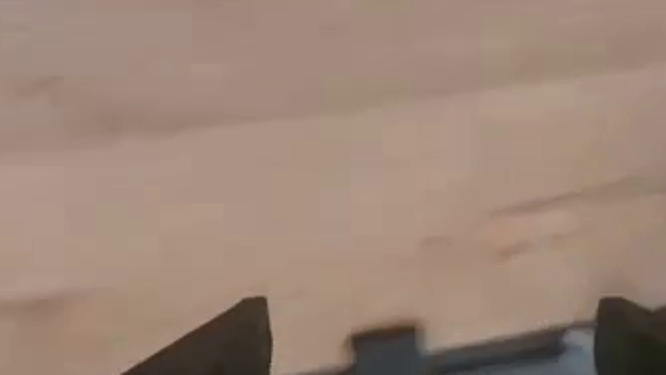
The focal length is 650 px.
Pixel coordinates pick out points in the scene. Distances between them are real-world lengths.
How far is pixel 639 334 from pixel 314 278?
0.412ft

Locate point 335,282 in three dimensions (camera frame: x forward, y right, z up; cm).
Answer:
(20.5, 0.1, -3.0)

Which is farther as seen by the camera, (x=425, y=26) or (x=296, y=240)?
(x=296, y=240)

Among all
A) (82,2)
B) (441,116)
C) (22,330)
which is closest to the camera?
(82,2)

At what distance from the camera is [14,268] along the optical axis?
0.19 metres

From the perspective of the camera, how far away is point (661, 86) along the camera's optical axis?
7.01 inches

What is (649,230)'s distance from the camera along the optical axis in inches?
8.26

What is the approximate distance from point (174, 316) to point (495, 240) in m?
0.10

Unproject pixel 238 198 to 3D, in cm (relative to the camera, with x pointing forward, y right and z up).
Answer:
(18.2, -2.6, -0.3)

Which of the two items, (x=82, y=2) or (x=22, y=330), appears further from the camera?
(x=22, y=330)

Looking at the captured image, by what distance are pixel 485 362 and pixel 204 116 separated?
0.454 ft

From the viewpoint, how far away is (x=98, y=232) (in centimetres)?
18.3

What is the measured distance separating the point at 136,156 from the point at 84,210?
0.90 inches

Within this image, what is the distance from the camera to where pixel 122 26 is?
0.15 m

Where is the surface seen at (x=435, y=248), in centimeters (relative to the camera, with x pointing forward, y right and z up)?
(20.2, 3.3, -1.9)

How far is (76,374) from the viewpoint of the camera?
213mm

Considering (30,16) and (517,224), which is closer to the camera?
(30,16)

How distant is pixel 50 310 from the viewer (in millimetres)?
196

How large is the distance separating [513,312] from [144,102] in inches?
5.59

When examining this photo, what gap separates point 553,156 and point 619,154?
0.85 inches

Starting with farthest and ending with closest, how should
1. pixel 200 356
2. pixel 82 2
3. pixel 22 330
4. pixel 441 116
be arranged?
pixel 22 330 → pixel 441 116 → pixel 82 2 → pixel 200 356

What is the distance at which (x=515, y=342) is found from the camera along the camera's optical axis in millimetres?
234

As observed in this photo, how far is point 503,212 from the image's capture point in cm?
19.7
